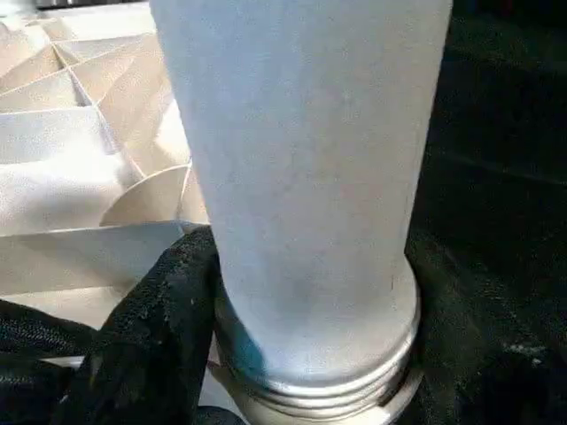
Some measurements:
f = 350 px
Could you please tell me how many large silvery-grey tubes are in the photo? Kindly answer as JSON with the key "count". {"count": 1}
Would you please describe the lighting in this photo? The left side is brightly lit, while the right side is very dark.
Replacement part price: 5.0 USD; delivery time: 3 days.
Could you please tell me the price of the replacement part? The replacement part costs 5.0 USD.
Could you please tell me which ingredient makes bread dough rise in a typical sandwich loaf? Yeast
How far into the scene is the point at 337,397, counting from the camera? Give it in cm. Approx. 7.5 cm
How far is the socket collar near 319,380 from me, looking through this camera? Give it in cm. Approx. 7.4 cm
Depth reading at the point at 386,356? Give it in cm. Approx. 7.4 cm
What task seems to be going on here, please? Fitting or removing a cylindrical part
